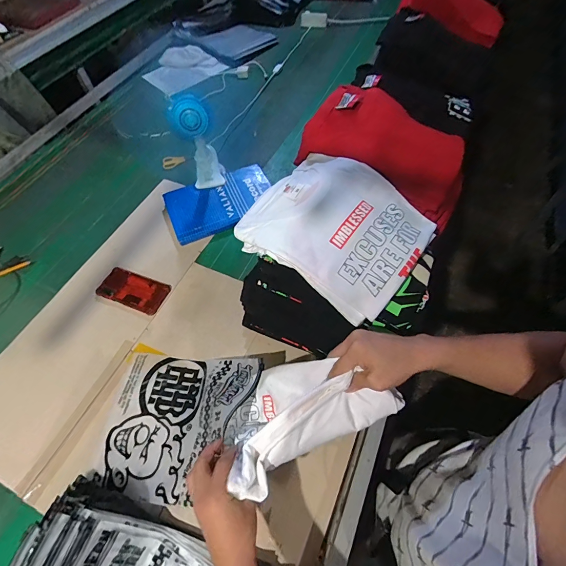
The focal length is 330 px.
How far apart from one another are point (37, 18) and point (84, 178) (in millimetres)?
1150

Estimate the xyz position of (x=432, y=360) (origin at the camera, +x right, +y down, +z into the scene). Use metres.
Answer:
(0.189, 0.098, 0.414)

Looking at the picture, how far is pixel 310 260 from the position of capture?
48.6 centimetres

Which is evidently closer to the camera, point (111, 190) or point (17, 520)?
point (17, 520)

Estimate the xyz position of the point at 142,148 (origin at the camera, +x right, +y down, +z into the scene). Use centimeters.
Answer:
(-44.6, -42.5, 103.5)

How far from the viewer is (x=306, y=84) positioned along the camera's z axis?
1.13 meters

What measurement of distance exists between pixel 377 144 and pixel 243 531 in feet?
1.98

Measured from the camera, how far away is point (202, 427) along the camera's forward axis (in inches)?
21.88

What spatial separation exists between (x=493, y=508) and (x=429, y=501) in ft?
0.40

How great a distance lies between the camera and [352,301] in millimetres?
485

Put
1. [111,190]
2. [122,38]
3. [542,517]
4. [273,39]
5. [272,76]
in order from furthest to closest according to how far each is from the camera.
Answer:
[122,38] > [273,39] > [272,76] > [111,190] > [542,517]

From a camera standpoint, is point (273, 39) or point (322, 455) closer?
point (322, 455)

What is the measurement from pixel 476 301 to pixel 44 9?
2608 millimetres

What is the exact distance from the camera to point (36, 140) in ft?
3.57

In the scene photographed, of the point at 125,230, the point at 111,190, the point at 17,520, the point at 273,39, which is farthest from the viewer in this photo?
the point at 273,39

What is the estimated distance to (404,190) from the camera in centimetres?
57.9

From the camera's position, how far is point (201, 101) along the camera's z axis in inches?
44.29

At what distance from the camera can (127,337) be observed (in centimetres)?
70.4

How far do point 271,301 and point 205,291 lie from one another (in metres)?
0.24

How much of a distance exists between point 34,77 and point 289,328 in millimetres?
1813

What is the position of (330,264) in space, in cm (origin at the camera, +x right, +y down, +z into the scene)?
(7.2, -2.8, 49.0)

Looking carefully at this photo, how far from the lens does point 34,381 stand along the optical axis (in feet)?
2.21

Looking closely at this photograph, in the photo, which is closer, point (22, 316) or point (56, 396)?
point (56, 396)
